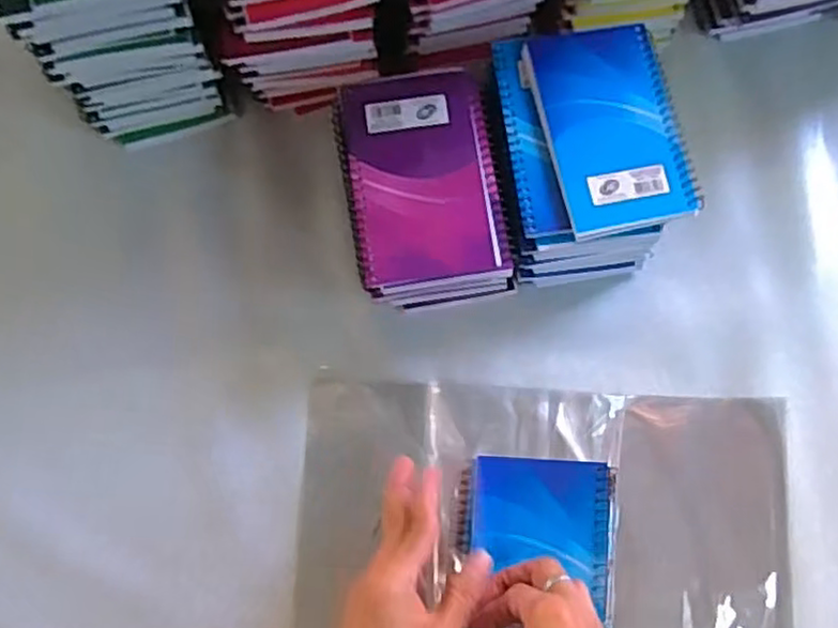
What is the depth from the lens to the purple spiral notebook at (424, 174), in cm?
46.0
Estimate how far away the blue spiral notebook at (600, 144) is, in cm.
46.7
